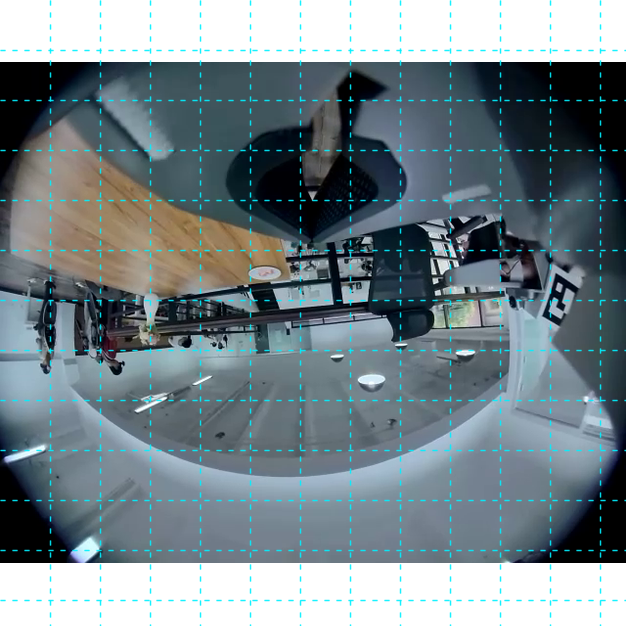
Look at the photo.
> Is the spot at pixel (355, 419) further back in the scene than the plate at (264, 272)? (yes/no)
yes
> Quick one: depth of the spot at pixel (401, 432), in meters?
2.39 m
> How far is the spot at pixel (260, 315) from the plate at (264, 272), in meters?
0.32 m
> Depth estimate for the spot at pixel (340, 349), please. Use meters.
5.96 m
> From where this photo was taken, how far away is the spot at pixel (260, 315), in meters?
0.91 m
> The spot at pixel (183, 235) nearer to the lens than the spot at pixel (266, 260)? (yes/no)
yes
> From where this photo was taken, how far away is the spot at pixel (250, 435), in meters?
2.88 m
